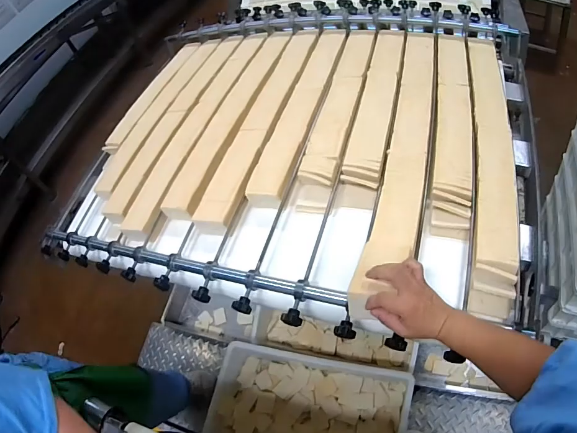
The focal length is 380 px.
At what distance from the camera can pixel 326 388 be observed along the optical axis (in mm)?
1172

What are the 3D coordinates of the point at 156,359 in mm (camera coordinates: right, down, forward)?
(-623, 659, 1624)

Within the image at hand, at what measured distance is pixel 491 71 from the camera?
2.687ft

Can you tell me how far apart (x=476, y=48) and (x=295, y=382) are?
3.917 ft

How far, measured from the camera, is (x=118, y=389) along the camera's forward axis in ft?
2.71

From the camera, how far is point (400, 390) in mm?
1145

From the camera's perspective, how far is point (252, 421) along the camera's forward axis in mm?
1105

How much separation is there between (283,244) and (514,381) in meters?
0.49

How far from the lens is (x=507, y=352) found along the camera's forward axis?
424 mm

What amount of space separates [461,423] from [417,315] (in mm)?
1063

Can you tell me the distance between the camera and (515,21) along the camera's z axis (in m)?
1.21

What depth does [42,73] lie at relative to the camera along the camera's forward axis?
132.77 inches

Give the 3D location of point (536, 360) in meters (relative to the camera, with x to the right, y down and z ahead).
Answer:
(0.331, 0.179, 0.401)

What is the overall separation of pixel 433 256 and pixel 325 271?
199mm

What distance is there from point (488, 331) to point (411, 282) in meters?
0.13

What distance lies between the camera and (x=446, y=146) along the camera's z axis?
0.72 m

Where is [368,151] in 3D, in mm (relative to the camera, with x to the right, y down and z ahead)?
(162, -136, 763)
